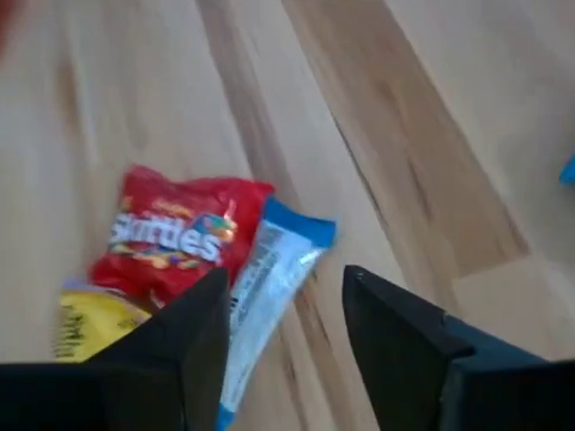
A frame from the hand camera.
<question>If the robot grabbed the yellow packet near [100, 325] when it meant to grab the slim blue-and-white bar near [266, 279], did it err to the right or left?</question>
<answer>left</answer>
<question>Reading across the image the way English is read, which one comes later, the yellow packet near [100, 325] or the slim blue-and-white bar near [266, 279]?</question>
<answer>the slim blue-and-white bar</answer>
